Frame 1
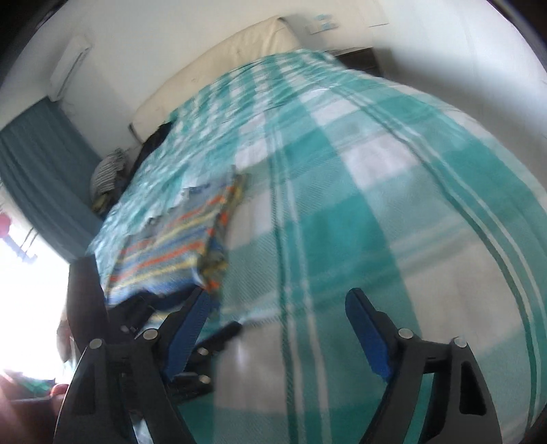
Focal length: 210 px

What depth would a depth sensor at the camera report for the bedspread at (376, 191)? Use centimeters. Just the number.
17.7
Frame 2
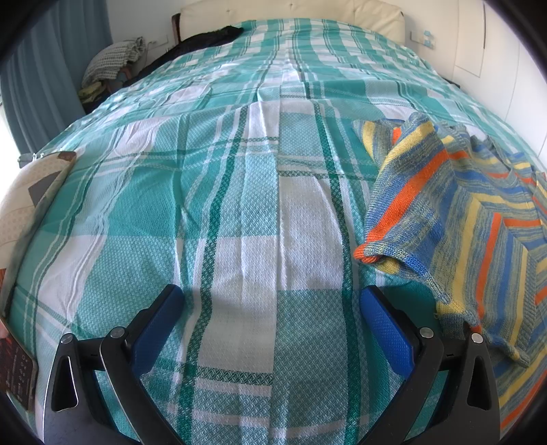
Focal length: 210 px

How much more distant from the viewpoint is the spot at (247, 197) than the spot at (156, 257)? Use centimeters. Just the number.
2.1
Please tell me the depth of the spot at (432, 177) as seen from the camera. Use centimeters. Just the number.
10.4
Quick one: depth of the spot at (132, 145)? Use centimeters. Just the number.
18.4
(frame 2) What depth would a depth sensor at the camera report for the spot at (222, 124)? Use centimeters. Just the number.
18.2
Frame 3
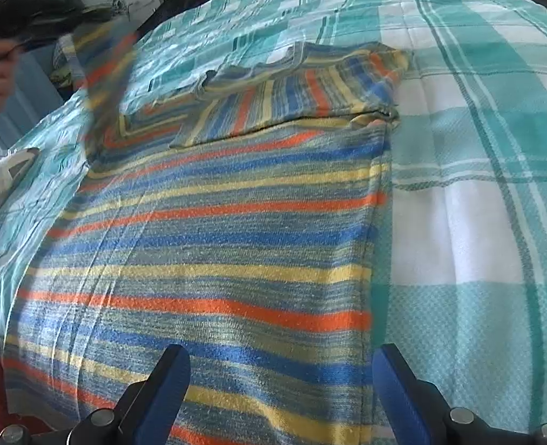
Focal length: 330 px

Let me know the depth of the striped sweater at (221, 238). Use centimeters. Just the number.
21.7
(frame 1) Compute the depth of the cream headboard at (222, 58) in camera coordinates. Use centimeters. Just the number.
108.8
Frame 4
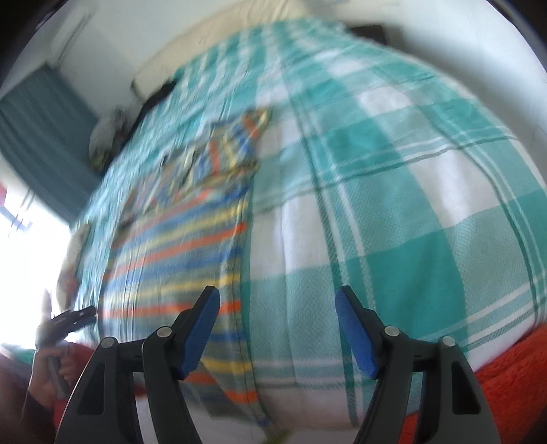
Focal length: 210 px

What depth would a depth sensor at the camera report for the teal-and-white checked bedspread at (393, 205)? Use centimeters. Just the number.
15.6
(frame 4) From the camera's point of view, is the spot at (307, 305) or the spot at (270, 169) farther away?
spot at (270, 169)
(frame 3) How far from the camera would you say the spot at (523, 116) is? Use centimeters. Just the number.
21.1
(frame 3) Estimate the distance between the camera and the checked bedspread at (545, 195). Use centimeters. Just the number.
15.8
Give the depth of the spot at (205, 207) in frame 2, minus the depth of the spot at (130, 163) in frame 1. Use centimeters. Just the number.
-176.6
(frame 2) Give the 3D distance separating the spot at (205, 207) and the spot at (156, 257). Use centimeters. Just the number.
4.2
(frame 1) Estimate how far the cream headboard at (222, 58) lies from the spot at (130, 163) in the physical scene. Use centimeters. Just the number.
159.0
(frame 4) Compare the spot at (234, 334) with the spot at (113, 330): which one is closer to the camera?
spot at (234, 334)
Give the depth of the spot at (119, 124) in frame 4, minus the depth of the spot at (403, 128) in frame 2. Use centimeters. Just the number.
143.2
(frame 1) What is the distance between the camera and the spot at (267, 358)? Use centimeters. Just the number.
14.0
